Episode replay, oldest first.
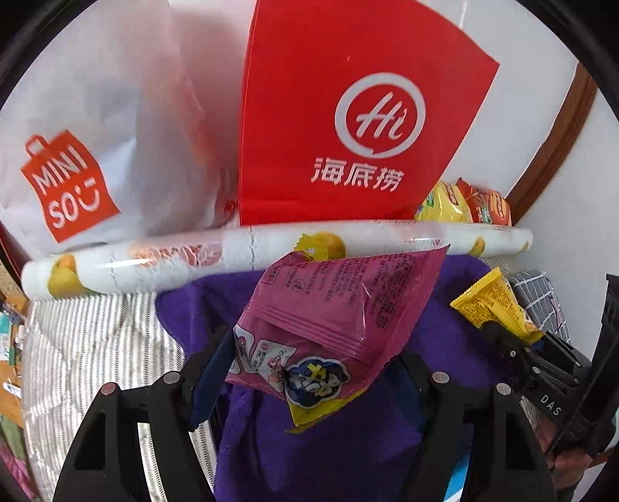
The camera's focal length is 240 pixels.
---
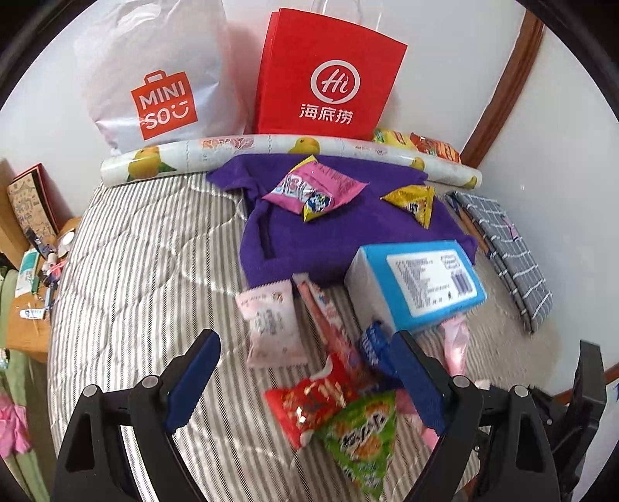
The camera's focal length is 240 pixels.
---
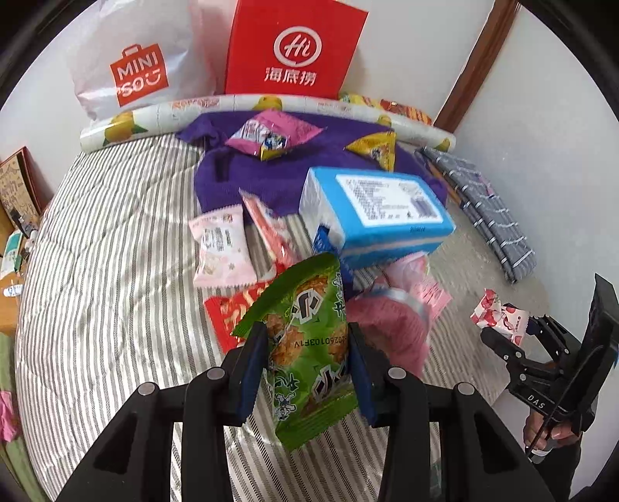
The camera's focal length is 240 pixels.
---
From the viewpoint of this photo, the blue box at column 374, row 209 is 199 mm away.
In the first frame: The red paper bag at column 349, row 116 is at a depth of 158 mm.
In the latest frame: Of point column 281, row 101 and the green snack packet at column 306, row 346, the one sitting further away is point column 281, row 101.
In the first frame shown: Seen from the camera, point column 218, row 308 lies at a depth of 175 mm.
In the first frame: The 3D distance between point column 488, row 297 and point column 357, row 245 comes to 132 mm.
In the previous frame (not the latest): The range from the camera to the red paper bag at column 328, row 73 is 283 mm.
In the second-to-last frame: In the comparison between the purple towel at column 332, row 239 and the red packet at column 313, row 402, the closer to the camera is the red packet.
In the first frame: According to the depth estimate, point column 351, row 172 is 210 mm from the camera.
